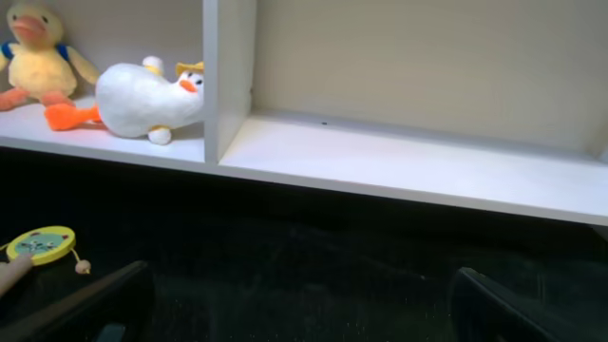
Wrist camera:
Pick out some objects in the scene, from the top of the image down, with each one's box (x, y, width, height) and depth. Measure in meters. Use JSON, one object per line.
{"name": "yellow plush duck", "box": [0, 3, 100, 108], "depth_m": 0.367}
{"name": "white plush duck", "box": [46, 57, 158, 87], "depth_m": 0.304}
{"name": "white shelf", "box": [0, 97, 204, 73], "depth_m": 0.323}
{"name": "white shelf", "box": [220, 115, 388, 110], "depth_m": 0.365}
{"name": "yellow rattle drum", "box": [6, 226, 85, 48], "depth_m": 0.291}

